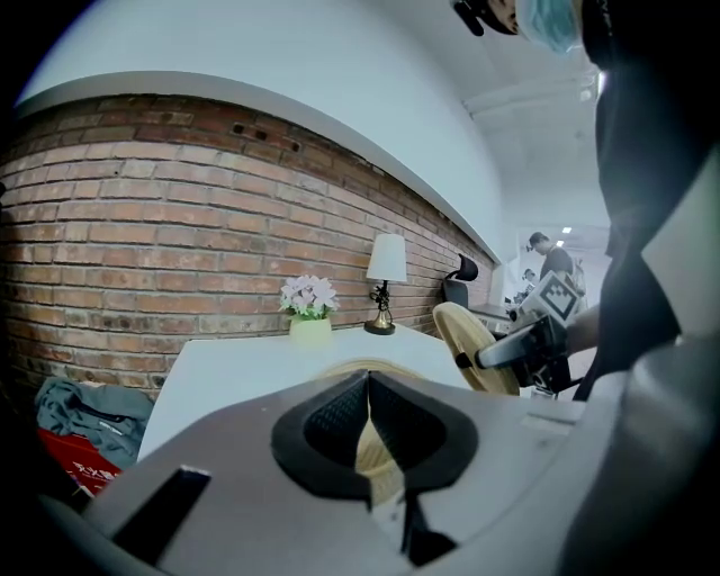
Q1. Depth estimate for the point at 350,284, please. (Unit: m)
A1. 0.672 meters

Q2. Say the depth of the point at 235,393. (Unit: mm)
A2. 233 millimeters

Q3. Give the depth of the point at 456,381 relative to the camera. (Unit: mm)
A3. 355 millimeters

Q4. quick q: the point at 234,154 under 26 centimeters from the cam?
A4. nope

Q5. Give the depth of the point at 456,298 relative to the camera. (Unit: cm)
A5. 108.9 centimeters

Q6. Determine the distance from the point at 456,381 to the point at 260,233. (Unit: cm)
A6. 66.3 centimeters

